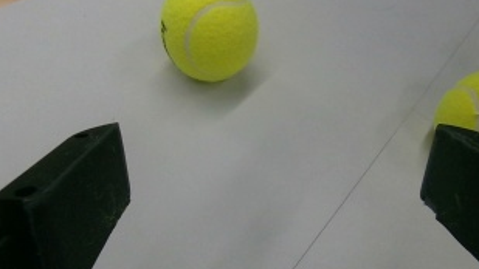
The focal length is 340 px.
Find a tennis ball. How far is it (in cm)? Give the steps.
Location: (210, 23)
Opposite edges: (161, 32), (256, 32)
Apparent size = 256 - 161 = 95 px
Real size ~ 5.9 cm
Distance = focal length * real size / apparent size = 340 * 5.9 / 95 = 21.1 cm
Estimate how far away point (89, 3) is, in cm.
27.9
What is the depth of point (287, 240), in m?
0.188
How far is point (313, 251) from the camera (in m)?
0.186
